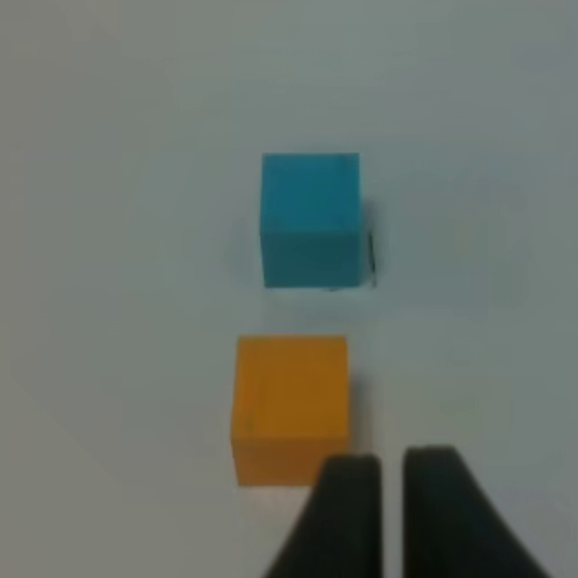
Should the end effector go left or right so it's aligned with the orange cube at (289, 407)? left
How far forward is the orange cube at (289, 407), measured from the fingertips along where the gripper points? 22 centimeters
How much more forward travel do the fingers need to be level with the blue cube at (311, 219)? 29 centimeters
